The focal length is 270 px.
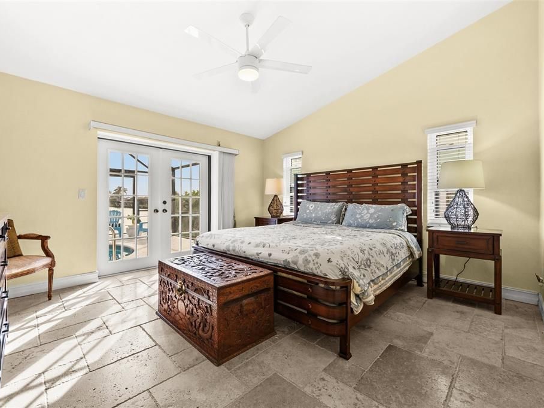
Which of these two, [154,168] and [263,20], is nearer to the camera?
[263,20]

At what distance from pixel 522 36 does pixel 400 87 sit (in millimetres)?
1267

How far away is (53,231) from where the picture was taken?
3.26 metres

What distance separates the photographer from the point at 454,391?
153cm

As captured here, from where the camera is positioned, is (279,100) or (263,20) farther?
(279,100)

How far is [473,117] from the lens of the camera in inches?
125

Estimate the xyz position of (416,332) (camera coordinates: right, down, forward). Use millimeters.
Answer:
(1204, 1073, 2211)

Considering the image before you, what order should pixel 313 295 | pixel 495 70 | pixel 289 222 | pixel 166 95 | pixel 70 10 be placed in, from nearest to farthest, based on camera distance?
pixel 313 295 < pixel 70 10 < pixel 495 70 < pixel 166 95 < pixel 289 222

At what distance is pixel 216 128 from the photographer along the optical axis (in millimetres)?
4874

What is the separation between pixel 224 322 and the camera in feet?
6.01

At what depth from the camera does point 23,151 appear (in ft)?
9.97

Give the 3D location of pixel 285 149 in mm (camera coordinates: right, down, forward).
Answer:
(265, -1088, 5351)

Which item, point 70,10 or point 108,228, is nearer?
point 70,10

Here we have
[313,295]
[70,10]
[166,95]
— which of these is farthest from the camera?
[166,95]

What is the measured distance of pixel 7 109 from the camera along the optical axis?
2.94m

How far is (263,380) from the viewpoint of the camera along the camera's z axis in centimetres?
164

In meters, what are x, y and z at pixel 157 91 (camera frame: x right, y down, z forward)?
(-1.56, -1.52, 3.62)

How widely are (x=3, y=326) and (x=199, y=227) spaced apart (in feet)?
10.7

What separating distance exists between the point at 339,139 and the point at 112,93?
11.2ft

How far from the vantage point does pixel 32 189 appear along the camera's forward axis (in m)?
3.10

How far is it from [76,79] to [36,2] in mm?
1037

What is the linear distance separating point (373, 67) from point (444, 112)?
3.73ft

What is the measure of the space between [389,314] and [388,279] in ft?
1.19
